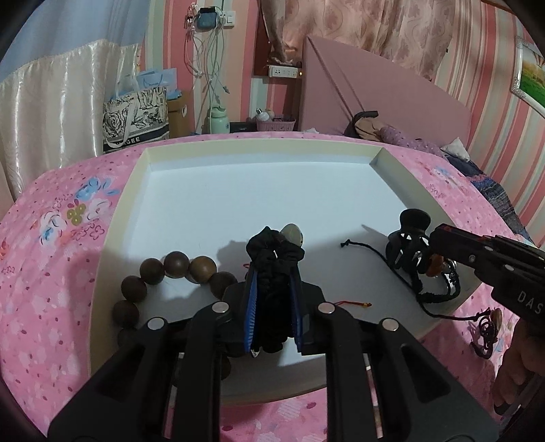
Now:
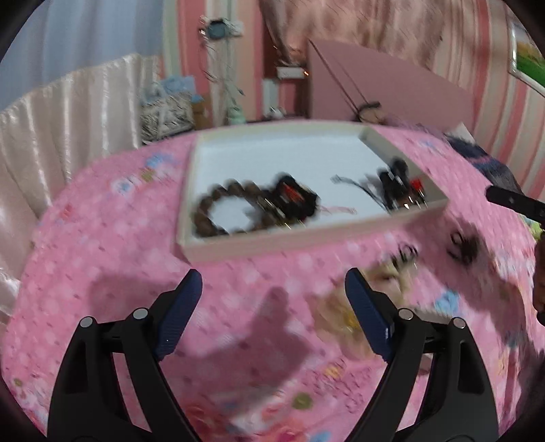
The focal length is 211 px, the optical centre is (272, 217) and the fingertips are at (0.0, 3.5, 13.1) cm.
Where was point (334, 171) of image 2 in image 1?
[338, 223]
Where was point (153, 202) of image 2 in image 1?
[73, 266]
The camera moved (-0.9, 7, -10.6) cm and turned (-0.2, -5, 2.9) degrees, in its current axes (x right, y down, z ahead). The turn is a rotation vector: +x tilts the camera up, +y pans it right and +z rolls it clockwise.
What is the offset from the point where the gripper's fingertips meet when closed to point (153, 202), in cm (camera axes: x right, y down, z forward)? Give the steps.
Same point in image 1: (73, 266)
Lens distortion: too large to triangulate
Depth by eye: about 23.9 cm
Right of the camera: about -15.3 cm
Down from the camera: about -1.9 cm
From the fingertips = (right, down, depth) - fingertips = (-15.3, -1.9, 23.9) - (0.0, 3.5, 13.1) = (-15.3, -5.4, 10.8) cm
Between the fingers? no
